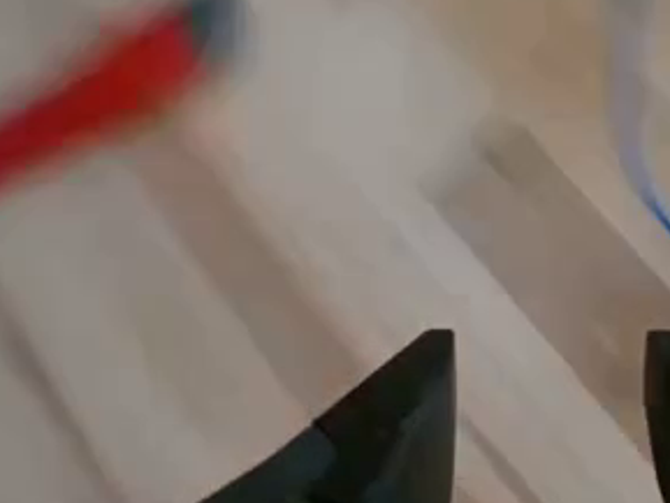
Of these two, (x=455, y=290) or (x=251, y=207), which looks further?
(x=251, y=207)

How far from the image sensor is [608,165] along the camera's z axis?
0.250m

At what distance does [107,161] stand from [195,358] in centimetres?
9.2

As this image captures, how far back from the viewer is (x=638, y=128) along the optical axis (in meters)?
0.247

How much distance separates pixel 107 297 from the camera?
326mm

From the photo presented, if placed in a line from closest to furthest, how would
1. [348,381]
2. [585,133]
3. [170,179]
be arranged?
1. [585,133]
2. [348,381]
3. [170,179]

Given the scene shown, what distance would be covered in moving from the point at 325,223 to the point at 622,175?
11.2 centimetres

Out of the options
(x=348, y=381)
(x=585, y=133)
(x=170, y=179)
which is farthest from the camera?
(x=170, y=179)

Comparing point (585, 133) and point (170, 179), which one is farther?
point (170, 179)

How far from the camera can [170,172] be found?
0.321 meters

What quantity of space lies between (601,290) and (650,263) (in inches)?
0.75

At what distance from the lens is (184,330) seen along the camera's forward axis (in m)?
0.310

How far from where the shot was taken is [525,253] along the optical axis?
0.849 feet

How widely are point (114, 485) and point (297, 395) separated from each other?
3.33 inches

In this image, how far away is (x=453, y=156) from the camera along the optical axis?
0.895 feet

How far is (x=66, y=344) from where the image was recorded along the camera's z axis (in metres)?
0.332

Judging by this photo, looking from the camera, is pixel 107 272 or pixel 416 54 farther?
pixel 107 272

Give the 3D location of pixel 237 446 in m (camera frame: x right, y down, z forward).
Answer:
(-0.035, 0.073, 0.296)

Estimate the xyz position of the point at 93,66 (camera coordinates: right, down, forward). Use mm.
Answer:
(-97, -77, 332)

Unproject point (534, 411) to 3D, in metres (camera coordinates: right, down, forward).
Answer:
(0.069, 0.055, 0.252)

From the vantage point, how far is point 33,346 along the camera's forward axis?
1.109ft

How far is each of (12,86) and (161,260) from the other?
0.111 metres

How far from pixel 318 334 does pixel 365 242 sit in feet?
0.127
